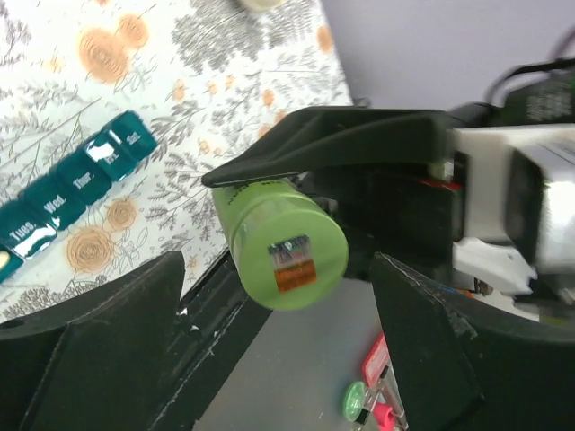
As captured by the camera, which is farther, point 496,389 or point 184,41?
point 184,41

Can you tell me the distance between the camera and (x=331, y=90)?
1.898ft

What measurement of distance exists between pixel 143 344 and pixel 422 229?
145mm

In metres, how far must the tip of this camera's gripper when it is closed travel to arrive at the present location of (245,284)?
0.017

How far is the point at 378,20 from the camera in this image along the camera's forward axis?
1.824 feet

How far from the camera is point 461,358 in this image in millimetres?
74

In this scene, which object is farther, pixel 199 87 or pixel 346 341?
pixel 346 341

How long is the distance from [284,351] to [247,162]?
407 mm

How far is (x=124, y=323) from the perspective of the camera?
9.5 cm

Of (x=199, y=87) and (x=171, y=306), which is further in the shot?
(x=199, y=87)

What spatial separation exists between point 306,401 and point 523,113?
53.7cm

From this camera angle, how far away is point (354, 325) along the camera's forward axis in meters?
0.691

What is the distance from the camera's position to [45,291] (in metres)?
0.283

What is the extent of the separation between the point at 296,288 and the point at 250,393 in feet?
1.254

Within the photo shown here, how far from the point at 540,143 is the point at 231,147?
1.088 ft

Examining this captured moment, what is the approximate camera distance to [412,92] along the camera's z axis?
0.615 metres

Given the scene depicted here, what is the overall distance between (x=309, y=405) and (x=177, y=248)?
387 millimetres

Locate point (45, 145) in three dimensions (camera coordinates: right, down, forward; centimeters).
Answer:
(-18.7, -5.9, 27.8)

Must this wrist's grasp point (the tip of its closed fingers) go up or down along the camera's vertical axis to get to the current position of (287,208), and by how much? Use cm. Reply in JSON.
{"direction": "up", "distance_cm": 2.2}

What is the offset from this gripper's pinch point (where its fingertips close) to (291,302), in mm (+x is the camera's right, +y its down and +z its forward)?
(6, 20, 11)

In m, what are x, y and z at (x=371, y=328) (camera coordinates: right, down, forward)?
(0.194, 0.233, 0.749)

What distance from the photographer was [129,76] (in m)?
0.326

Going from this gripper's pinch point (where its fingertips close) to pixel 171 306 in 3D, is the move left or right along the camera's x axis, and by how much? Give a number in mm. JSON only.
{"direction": "left", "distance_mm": 40}

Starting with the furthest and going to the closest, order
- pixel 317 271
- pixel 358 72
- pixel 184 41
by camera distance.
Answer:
pixel 358 72
pixel 184 41
pixel 317 271

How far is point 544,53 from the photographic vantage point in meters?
0.481

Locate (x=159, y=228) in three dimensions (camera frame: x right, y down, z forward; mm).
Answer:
(-123, 10, 359)

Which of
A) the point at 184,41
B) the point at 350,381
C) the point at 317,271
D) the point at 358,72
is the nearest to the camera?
the point at 317,271
